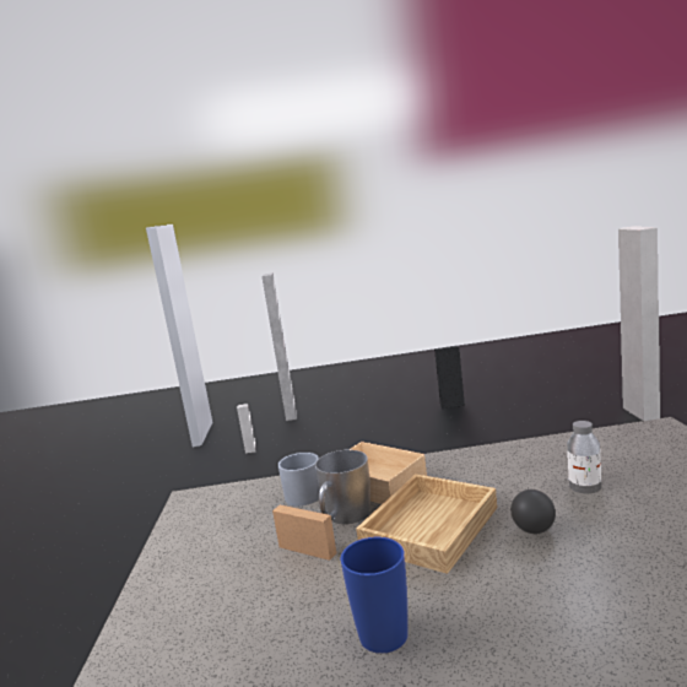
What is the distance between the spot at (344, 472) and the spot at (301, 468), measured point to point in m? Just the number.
0.198
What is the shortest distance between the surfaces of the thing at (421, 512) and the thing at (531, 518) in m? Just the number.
0.043
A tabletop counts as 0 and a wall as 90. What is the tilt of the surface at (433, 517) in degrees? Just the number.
0
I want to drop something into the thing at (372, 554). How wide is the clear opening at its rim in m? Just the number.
0.073
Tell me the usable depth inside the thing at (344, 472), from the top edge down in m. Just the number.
0.097
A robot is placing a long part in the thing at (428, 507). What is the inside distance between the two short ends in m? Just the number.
0.182
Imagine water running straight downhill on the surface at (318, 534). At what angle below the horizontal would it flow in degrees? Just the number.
90
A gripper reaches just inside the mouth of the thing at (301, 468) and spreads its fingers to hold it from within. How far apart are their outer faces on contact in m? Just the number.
0.071
